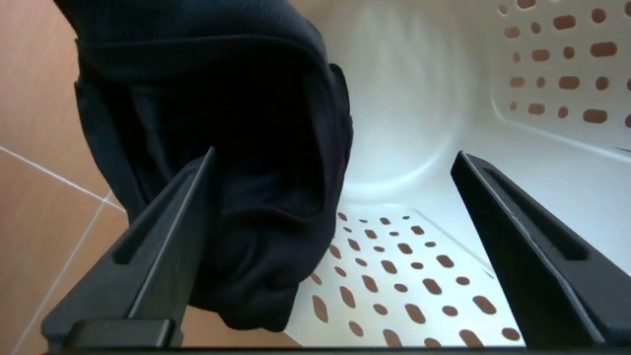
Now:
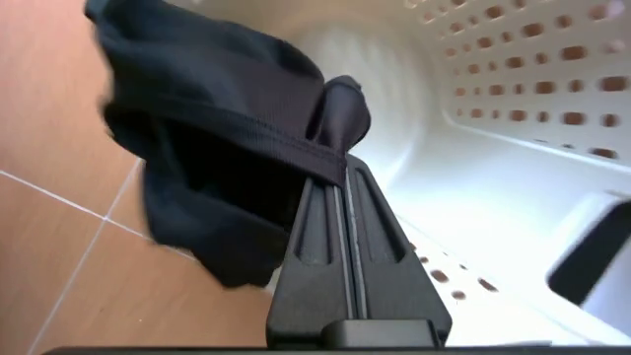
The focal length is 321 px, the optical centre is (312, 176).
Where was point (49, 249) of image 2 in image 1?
[44, 230]
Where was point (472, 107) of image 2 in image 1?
[532, 102]
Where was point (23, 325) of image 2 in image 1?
[18, 306]
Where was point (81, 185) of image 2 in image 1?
[78, 163]
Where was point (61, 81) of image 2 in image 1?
[56, 44]
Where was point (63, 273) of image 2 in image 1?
[59, 256]
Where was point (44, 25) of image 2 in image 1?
out of view
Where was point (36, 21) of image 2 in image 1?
out of view
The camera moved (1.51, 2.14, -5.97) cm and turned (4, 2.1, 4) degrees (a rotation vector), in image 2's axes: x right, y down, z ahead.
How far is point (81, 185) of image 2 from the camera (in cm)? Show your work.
Match in image 1: (78, 163)
Lens distortion: small
Without the rotation = (78, 163) rotated by (-4, -2.1, -4) degrees = (60, 203)
Disparity in x = 60 - 81 = -21 px
Pixels from centre = 60 - 312 = -252 px
Depth = (focal length * move right - pixels from centre * move ahead) / disparity = (321 * 1.51 - (-252) * (-5.97)) / (-21) = (484.71 - 1504.44) / (-21) = -1019.73 / (-21) = 48.6 cm
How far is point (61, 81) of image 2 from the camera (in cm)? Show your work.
Match in image 1: (56, 44)
Lens distortion: small
Without the rotation = (56, 44) rotated by (-4, -2.1, -4) degrees = (35, 84)
Disparity in x = 35 - 61 = -26 px
Pixels from centre = 35 - 312 = -277 px
Depth = (focal length * move right - pixels from centre * move ahead) / disparity = (321 * 1.51 - (-277) * (-5.97)) / (-26) = (484.71 - 1653.69) / (-26) = -1168.98 / (-26) = 45.0 cm
